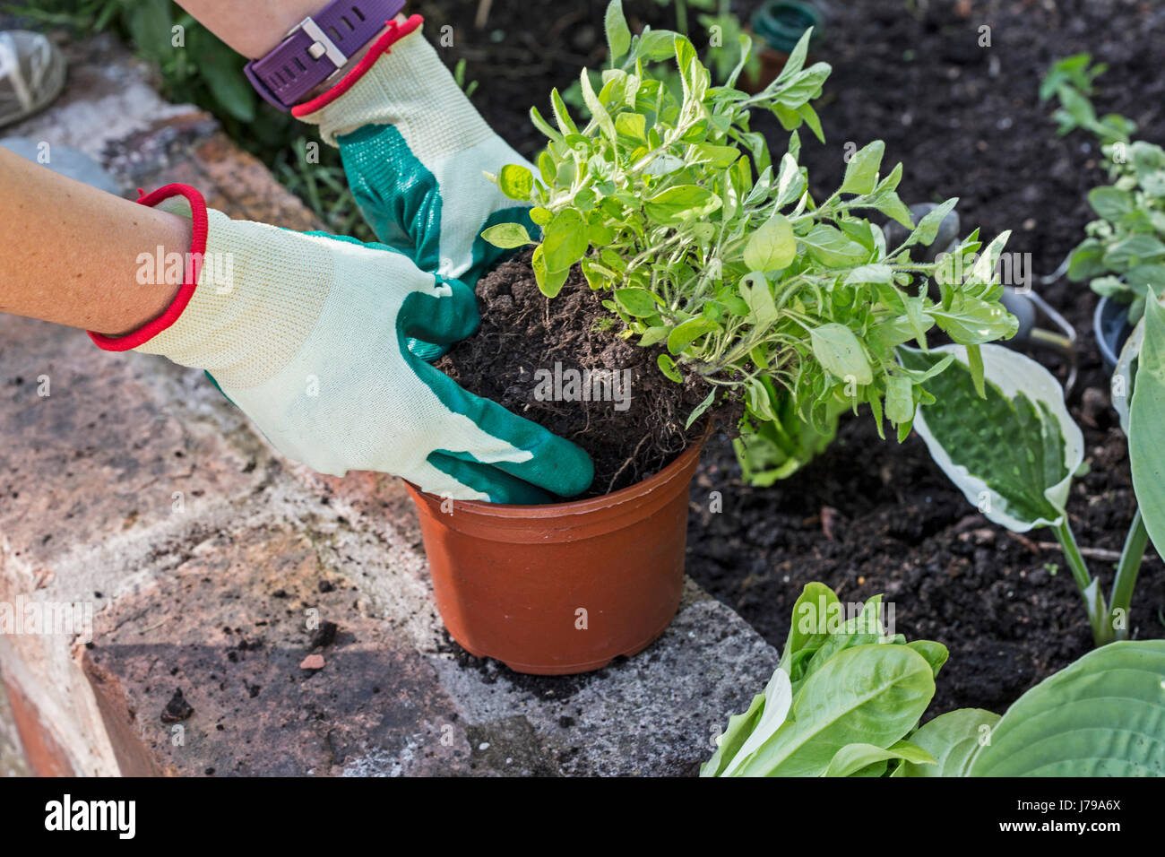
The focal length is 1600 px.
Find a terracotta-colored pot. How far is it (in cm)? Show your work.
Position in the image: (560, 571)
Edge pixels: (435, 592), (682, 550)
Size in pixels = √((682 − 435)² + (592 − 550)²) = 251 px
True size ≈ 11.7 cm
Distance = focal length × true size / size in pixels = 1600 × 11.7 / 251 = 74.6 cm
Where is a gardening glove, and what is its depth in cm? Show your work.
Position in the image: (346, 359)
Edge pixels: (143, 202), (577, 492)
Size in pixels = √((577 − 143)² + (492 − 202)²) = 522 px
True size ≈ 22.4 cm
Distance = focal length × true size / size in pixels = 1600 × 22.4 / 522 = 68.7 cm
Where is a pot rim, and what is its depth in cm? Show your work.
Position in the image: (578, 505)
Edge pixels: (418, 496), (702, 452)
Size in pixels = √((702 − 418)² + (496 − 452)²) = 287 px
True size ≈ 12.7 cm
Distance = focal length × true size / size in pixels = 1600 × 12.7 / 287 = 70.8 cm
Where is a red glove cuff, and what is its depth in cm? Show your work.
Position in the image: (187, 268)
Edge pixels: (135, 348), (198, 193)
Size in pixels = √((198 − 135)² + (348 − 193)²) = 167 px
True size ≈ 6.8 cm
Distance = focal length × true size / size in pixels = 1600 × 6.8 / 167 = 65.1 cm
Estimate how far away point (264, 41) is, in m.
0.783
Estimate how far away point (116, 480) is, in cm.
88.8
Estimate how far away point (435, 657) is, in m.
0.801
